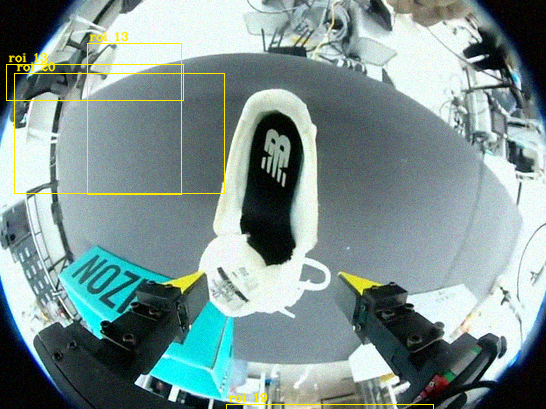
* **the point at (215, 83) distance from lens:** 0.196 meters
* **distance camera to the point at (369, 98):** 0.195 meters
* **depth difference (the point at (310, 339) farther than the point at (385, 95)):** 0.151 meters
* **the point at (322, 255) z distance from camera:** 0.268 meters
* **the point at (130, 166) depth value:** 0.232 meters
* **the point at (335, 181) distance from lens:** 0.233 meters
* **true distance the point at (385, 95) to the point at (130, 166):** 0.426 meters
